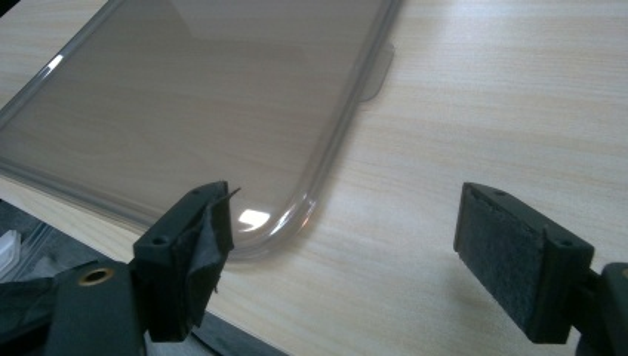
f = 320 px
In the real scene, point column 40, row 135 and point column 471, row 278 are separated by 31.4 centimeters, point to point.
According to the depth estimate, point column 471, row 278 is 12.0 centimeters from the camera.
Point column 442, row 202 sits 13.7 centimeters from the camera.
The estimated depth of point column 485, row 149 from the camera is 14.4 centimeters.
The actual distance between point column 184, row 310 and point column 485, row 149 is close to 13.6 centimeters.
